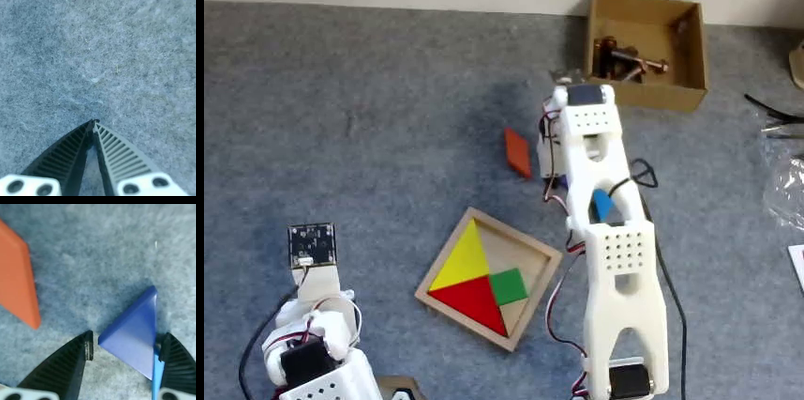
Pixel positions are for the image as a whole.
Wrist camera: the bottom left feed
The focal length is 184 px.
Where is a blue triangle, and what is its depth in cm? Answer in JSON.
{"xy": [134, 326], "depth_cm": 10.6}
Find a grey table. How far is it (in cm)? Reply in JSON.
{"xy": [105, 253], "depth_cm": 9.7}
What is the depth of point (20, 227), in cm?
9.2
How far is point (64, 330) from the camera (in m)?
0.119
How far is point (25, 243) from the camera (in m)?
0.092
